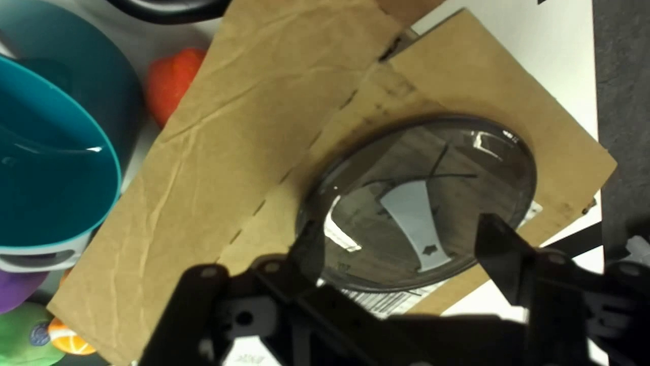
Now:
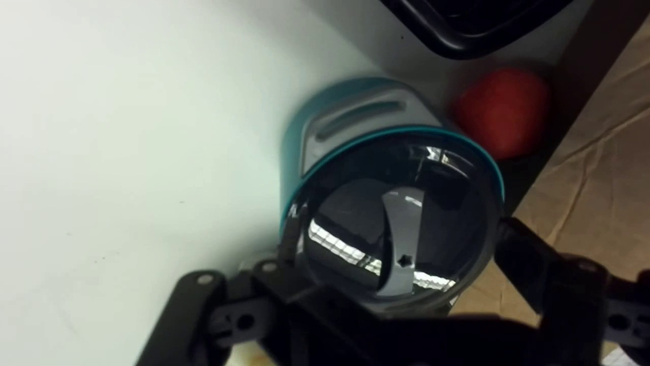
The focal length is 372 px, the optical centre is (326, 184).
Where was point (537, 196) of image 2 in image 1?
[149, 170]
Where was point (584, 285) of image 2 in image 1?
on the gripper
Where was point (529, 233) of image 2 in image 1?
on the gripper
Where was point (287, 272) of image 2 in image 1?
on the gripper
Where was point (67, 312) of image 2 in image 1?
out of view
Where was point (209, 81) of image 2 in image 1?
out of view
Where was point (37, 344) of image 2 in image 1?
out of view
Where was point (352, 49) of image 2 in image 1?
out of view
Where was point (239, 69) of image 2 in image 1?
out of view
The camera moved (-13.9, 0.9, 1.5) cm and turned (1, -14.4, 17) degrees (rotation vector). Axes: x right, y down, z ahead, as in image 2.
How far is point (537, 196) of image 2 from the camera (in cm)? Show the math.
In image 1: (149, 170)
Lens distortion: small
Without the rotation = (149, 170) rotated by (-1, 14.4, -17) degrees = (256, 212)
Shift in x = 256 - 537 = -281 px
Pixels from centre = 256 - 326 = -70 px
Depth = (focal length * move right - pixels from centre * move ahead) / shift = (372 * (-13.9) - (-70) * 1.5) / (-281) = (-5170.8 - (-105)) / (-281) = -5065.8 / (-281) = 18.0 cm
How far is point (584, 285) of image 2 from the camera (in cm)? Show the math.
In image 1: it moves with the camera, so can't triangulate
Depth by eye ≈ 10.3 cm
